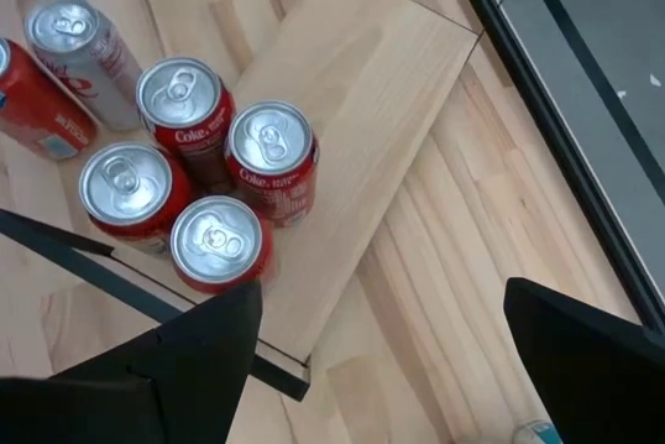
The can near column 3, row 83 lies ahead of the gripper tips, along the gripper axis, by 23.1 centimetres.
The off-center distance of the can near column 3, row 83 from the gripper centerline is 28.1 centimetres to the left.
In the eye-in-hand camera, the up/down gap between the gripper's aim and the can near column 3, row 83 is 4.9 centimetres up.
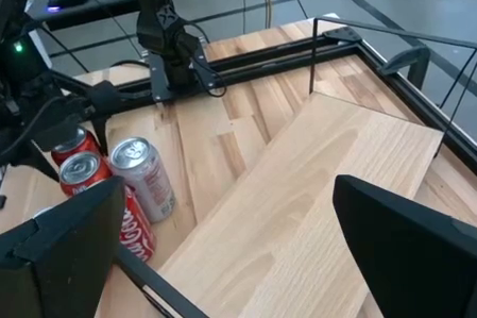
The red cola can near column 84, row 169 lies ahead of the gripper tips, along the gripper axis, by 29.3 centimetres.
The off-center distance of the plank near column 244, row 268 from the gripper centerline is 3.7 centimetres to the right.
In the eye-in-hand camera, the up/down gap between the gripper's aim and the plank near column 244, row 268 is 22.9 centimetres down.
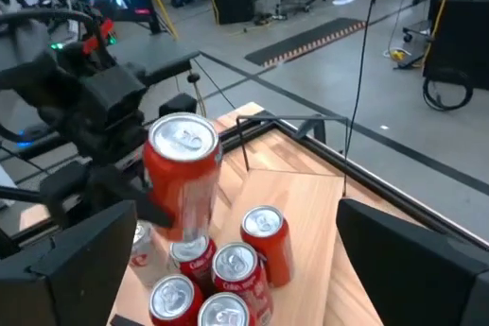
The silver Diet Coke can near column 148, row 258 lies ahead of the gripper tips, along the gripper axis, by 32.3 centimetres.
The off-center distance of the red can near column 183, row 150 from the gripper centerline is 3.3 centimetres to the left.
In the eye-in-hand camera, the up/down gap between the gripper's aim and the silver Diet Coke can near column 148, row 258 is 28.0 centimetres down.
